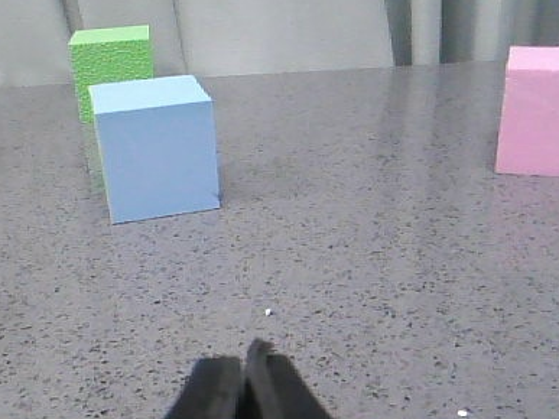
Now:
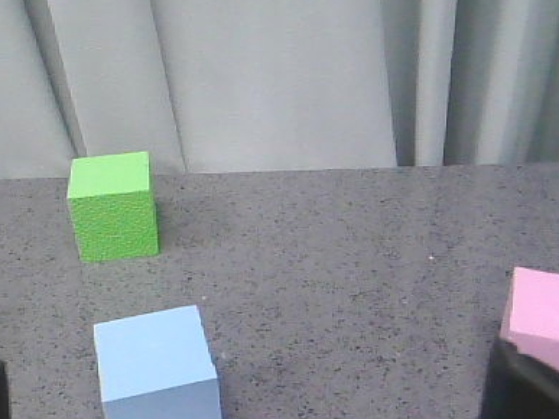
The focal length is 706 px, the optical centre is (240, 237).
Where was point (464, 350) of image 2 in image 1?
[465, 147]
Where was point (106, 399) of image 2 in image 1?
[99, 112]
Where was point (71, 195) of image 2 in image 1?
[72, 47]
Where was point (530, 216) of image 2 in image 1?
hidden
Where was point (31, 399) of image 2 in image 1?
[24, 189]
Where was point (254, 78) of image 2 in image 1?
out of view
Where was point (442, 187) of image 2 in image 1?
[439, 73]
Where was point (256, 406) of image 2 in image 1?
[253, 184]
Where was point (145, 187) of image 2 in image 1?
[144, 37]
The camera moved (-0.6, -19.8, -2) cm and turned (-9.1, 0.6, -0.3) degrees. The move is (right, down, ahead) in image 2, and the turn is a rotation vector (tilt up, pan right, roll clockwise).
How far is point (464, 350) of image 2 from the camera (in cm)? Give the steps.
Same point in image 1: (465, 147)
Lens distortion: small
Corrected for the turn = (465, 147) rotated by (9.1, -0.6, 0.3) degrees = (465, 31)
Disparity in y = 31 − 350 = -319 px
Pixels from centre = 31 − 237 = -206 px
Depth = (focal length × move down − pixels from centre × move ahead) ÷ disparity = (706 × (-19.8) − (-206) × (-2)) ÷ (-319) = (-13978.8 − 412) ÷ (-319) = -14390.8 ÷ (-319) = 45.1 cm
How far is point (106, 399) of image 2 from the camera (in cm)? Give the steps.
Same point in image 1: (99, 112)
Lens distortion: small
Corrected for the turn = (99, 112) rotated by (9.1, -0.6, 0.3) degrees = (86, -9)
Disparity in y = -9 − 399 = -408 px
Pixels from centre = -9 − 237 = -246 px
Depth = (focal length × move down − pixels from centre × move ahead) ÷ disparity = (706 × (-19.8) − (-246) × (-2)) ÷ (-408) = (-13978.8 − 492) ÷ (-408) = -14470.8 ÷ (-408) = 35.5 cm
